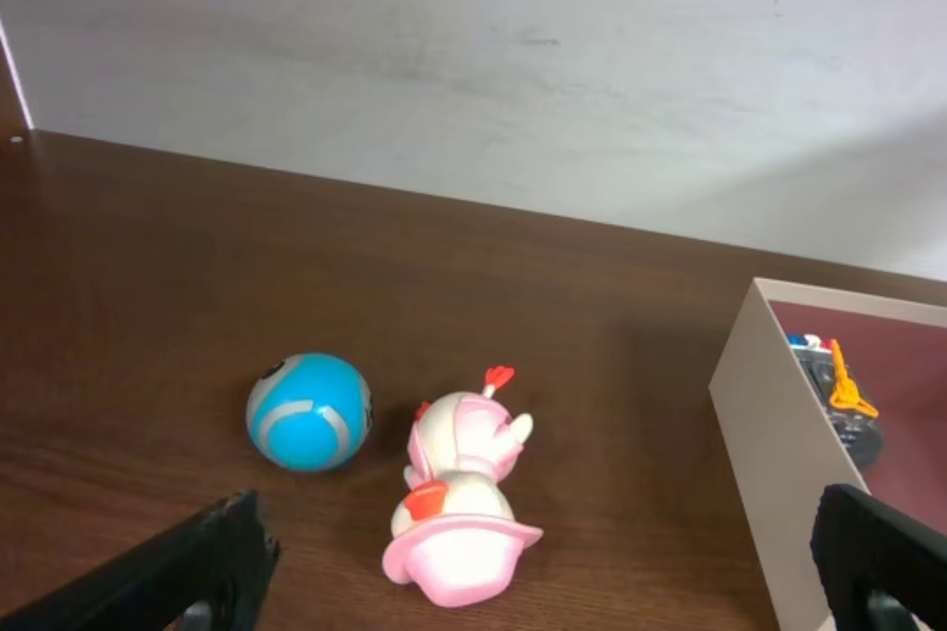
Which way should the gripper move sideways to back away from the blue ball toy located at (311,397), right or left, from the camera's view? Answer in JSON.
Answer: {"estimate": "right"}
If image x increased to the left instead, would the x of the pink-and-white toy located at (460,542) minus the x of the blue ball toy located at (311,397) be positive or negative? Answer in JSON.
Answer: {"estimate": "negative"}
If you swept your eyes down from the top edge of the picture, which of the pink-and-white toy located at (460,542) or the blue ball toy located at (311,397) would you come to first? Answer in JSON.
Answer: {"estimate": "the blue ball toy"}
